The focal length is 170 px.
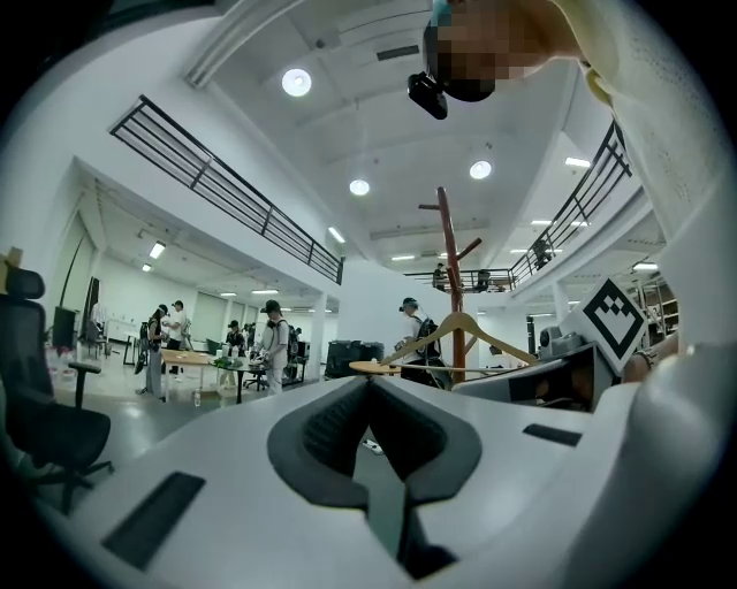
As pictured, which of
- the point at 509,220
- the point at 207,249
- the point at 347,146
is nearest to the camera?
the point at 207,249

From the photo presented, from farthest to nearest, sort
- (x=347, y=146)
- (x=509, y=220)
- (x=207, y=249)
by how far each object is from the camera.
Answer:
(x=509, y=220), (x=347, y=146), (x=207, y=249)

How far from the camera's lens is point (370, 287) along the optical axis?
5.654 meters

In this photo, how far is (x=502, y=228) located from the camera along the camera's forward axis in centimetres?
533.6

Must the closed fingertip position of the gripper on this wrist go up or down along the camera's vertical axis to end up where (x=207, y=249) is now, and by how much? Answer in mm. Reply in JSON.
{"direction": "up", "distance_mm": 910}

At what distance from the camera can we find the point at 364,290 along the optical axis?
567.4 centimetres

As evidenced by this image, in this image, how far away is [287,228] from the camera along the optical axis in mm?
3819

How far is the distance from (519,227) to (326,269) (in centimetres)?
709.7

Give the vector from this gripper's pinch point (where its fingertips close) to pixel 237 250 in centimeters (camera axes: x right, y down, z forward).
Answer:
(-238.5, -82.8, 258.8)

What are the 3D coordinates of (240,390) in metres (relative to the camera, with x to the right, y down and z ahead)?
(-1.706, 1.313, 1.829)

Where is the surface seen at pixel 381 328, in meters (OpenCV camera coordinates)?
(0.403, 1.065, 5.052)

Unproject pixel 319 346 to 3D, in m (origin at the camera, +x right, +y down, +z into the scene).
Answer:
(-1.375, 1.546, 4.710)

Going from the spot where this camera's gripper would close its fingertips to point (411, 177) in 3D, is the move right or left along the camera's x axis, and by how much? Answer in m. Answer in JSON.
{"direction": "right", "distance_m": 1.232}

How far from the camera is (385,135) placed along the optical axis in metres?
3.304

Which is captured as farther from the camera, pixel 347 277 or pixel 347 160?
pixel 347 277

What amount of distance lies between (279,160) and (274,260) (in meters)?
2.735

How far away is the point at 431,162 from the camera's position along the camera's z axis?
3.825 m

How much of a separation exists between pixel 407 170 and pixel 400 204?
122.6 centimetres

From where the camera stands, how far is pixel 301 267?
14.192ft

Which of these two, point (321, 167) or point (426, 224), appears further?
point (426, 224)

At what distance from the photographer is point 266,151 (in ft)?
10.462

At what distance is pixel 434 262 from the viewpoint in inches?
303.87

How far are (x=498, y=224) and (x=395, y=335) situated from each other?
544.5cm

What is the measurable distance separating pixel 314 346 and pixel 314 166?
5.131 meters

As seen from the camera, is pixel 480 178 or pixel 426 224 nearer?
pixel 480 178

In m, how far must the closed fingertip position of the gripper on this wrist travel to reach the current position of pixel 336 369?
4.498

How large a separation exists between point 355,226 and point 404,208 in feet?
6.618
